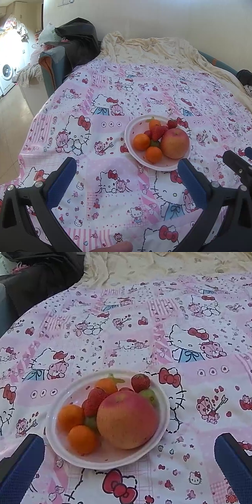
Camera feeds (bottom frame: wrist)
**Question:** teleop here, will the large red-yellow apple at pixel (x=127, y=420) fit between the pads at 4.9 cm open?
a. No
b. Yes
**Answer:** a

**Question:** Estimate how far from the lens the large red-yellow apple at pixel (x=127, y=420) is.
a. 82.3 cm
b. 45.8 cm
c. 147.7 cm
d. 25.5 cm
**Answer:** d

